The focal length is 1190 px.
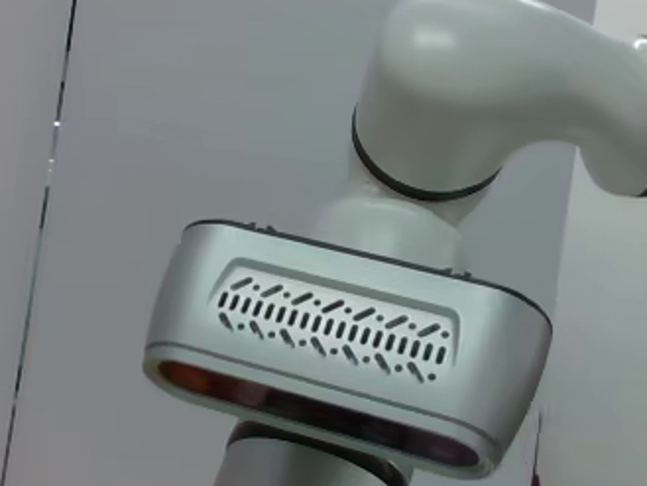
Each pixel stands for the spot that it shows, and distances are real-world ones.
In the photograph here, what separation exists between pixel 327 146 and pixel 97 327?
223mm

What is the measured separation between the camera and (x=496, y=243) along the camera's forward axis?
2.855ft

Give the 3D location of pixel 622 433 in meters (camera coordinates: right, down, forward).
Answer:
(0.517, 0.333, 2.131)

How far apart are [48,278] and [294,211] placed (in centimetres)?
20.0

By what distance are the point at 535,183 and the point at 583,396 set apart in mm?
1346

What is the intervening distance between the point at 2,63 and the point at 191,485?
0.338 m

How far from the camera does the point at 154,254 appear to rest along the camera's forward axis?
0.908 metres

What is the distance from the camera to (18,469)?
0.907 meters

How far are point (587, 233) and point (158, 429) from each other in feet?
4.648

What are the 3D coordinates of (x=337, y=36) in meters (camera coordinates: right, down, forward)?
(0.010, -0.154, 0.905)

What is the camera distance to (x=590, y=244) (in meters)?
2.170

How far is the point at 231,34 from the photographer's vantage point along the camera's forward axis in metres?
0.917

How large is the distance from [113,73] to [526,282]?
352mm

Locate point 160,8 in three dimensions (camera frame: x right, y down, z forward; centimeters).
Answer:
(-12.6, -18.2, 92.8)

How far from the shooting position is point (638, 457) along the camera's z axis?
2.124 m

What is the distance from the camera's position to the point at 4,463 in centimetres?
91.0

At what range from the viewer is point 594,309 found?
2.158m

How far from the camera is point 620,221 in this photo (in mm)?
2170
